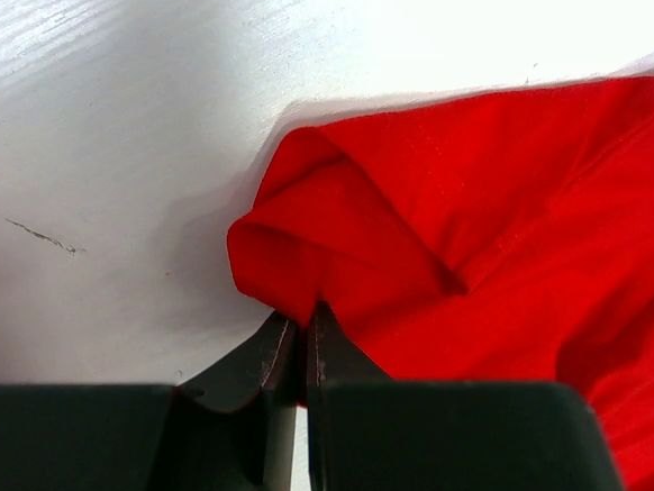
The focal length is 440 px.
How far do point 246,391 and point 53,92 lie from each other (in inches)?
3.27

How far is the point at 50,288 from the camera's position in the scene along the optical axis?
0.398ft

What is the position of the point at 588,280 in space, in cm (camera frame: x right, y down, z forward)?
(10.1, 1.4, 17.0)

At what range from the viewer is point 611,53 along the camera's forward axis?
0.139m

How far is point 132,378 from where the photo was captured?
14.3 centimetres

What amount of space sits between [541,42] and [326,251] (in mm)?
89

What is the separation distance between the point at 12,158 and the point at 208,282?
5.9cm

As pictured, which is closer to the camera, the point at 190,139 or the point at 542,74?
the point at 190,139

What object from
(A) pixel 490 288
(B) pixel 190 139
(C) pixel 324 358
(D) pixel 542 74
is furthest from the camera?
(A) pixel 490 288

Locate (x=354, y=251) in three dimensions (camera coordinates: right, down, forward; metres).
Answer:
(0.009, 0.002, 0.138)

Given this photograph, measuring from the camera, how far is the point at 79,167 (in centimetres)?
11.0

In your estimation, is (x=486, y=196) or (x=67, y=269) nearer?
(x=67, y=269)

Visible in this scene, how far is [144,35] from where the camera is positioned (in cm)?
10.2

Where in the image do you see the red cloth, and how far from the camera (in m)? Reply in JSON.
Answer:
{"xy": [474, 230], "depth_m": 0.146}

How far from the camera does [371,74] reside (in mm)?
121

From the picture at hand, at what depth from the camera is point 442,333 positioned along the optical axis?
16.0cm

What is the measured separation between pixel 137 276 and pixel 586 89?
14.9 centimetres

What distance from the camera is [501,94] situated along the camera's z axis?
5.22 inches
